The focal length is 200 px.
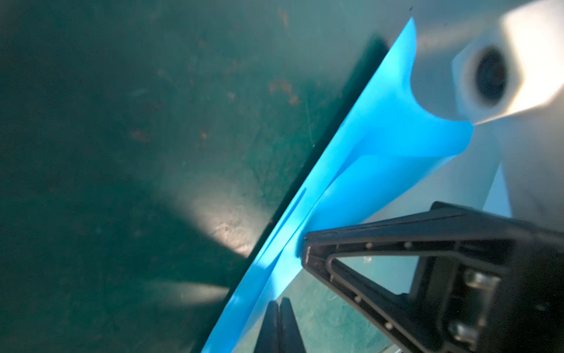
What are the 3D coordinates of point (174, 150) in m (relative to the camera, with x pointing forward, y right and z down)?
(0.063, -0.033, -0.010)

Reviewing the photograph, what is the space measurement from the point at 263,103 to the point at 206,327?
9.1 centimetres

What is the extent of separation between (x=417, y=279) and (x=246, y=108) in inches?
4.10

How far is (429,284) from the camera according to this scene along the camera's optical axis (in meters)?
0.087

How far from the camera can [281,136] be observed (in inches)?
3.34

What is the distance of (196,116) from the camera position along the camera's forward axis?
6.4 cm

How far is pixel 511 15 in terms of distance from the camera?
2.46 inches

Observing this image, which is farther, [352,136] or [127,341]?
[352,136]

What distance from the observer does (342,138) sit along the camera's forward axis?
104mm

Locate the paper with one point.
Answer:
(381, 137)

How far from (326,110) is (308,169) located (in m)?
0.028

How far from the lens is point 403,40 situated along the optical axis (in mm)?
105

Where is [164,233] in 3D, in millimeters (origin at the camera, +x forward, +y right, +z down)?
(67, -39, 15)

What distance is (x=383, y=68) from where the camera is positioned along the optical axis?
10.4 cm

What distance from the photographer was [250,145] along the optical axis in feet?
0.254

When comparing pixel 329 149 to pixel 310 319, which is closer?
pixel 329 149
